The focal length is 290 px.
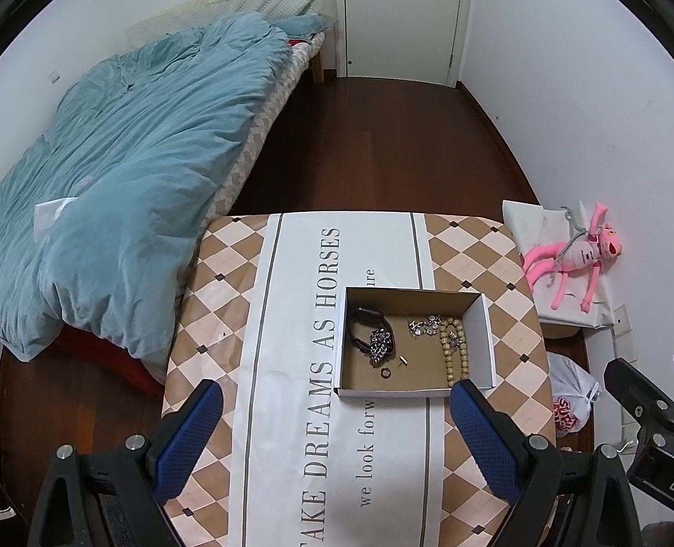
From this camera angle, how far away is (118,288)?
0.299m

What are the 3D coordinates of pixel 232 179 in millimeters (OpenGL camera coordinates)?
(-225, 207, -573)

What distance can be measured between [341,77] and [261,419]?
230.4cm

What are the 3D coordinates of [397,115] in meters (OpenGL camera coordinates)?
(0.355, 0.944, -1.500)

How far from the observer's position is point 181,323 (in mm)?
386

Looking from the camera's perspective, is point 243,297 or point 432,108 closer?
point 243,297

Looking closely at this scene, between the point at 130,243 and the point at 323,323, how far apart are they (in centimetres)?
29.2

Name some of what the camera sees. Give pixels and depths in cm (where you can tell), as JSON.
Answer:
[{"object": "silver chain", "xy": [424, 327]}, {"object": "small ring", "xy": [386, 373]}, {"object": "dark watch band", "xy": [364, 329]}, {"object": "blue duvet", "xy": [121, 167], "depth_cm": 36.1}, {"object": "plastic bag", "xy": [570, 393], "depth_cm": 53.7}, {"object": "checked cloth", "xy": [294, 450], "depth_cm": 29.6}]

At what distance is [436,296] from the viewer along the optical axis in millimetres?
337

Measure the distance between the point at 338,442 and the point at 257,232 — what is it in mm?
347

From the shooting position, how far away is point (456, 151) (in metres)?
1.312

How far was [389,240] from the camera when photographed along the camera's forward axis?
1.490 feet

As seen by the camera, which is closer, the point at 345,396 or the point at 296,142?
the point at 345,396

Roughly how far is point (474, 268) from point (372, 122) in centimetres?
132.1

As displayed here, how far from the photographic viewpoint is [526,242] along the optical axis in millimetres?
745

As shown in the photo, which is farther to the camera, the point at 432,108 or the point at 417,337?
the point at 432,108

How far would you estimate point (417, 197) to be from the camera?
112.6cm

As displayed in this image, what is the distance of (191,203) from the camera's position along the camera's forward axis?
426 mm
